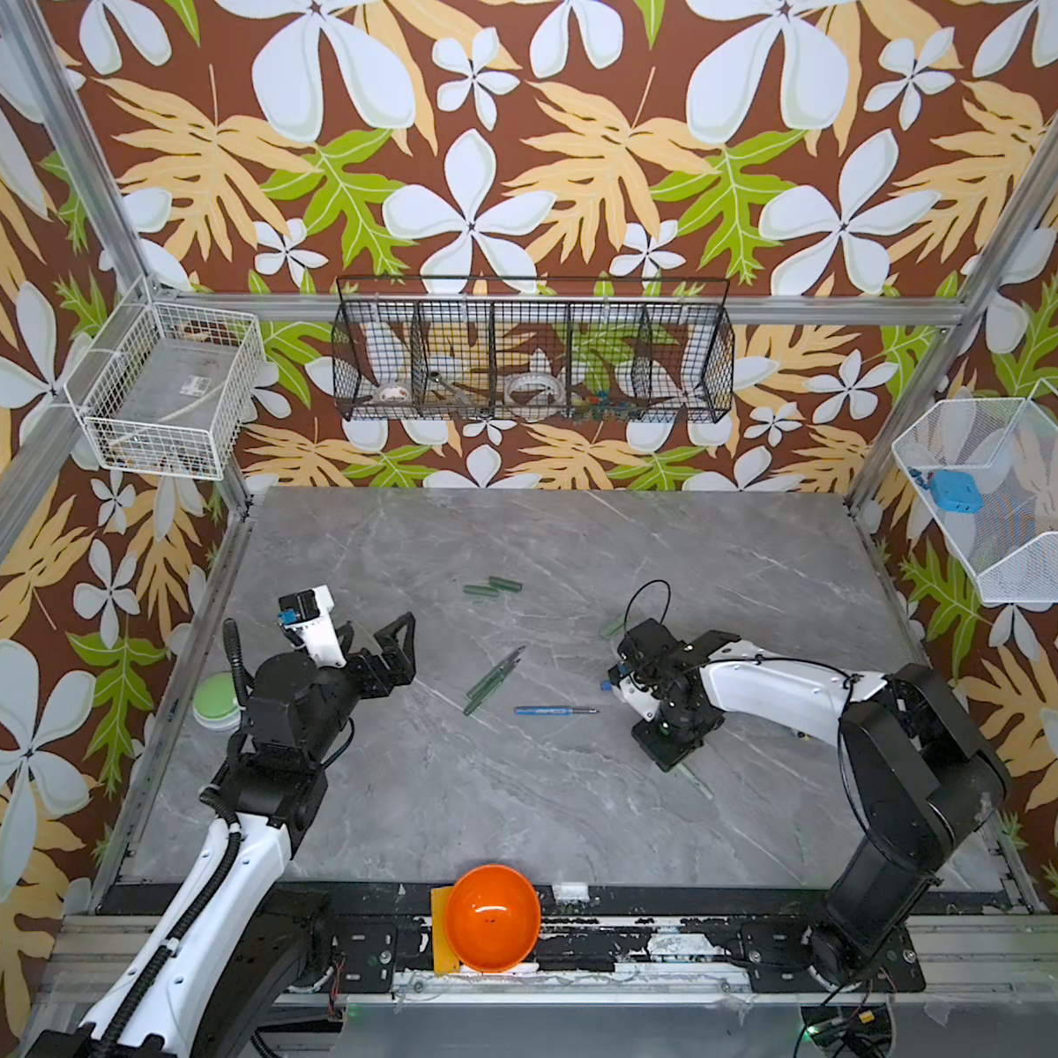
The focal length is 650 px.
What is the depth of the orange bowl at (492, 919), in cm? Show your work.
Edge pixels: (456, 955), (528, 883)
True size ≈ 11.2 cm
Size in pixels = √((528 - 456)² + (955 - 883)²) = 102 px
Depth = focal length × true size / size in pixels = 650 × 11.2 / 102 = 71.4 cm
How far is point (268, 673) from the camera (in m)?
0.604
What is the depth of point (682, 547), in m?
1.175
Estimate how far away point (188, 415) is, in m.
0.842
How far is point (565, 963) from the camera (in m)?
0.759
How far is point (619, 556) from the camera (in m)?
1.144
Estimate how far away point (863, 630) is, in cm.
105.7
